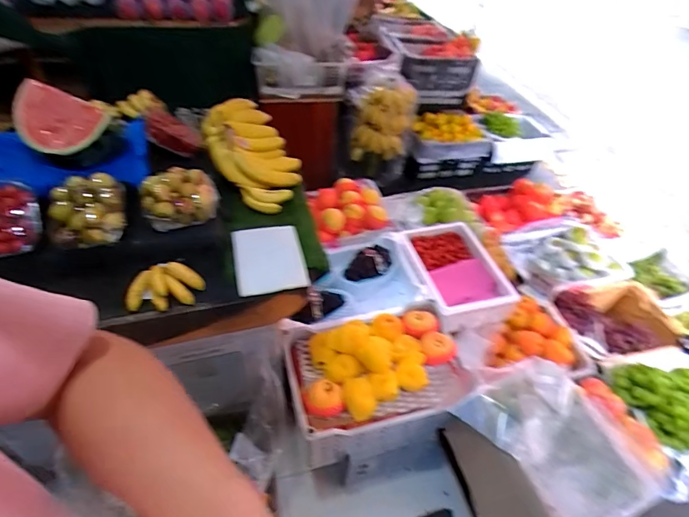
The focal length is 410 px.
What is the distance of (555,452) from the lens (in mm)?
1015

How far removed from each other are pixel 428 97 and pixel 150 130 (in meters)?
1.825

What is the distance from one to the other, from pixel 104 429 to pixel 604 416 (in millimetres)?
1226

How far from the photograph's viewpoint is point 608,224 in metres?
2.021

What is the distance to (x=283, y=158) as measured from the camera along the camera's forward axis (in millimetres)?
1105

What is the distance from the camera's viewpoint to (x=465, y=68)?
2339mm

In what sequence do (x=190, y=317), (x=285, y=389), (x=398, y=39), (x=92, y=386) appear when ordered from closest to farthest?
(x=92, y=386)
(x=190, y=317)
(x=285, y=389)
(x=398, y=39)

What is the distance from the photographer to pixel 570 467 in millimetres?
993

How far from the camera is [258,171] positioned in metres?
1.055

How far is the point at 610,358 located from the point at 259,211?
128.8 centimetres

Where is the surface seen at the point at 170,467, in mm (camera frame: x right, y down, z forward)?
(-118, 141, 276)

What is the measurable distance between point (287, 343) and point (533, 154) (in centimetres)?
213.9

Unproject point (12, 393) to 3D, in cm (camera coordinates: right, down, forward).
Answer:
(-21.5, 8.7, 26.5)

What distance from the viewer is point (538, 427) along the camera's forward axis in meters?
1.020

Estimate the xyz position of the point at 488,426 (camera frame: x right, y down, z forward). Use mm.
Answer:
(358, 419, 1017)

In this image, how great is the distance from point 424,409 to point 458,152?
1742 millimetres

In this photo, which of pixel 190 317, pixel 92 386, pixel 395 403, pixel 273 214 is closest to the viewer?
pixel 92 386

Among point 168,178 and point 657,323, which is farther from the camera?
point 657,323

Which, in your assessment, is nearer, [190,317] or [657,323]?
[190,317]

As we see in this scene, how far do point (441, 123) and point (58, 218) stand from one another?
79.85 inches

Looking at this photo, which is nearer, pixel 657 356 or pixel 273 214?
pixel 273 214

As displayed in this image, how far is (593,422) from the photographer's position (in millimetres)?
1067

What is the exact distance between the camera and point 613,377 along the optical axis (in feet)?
4.319
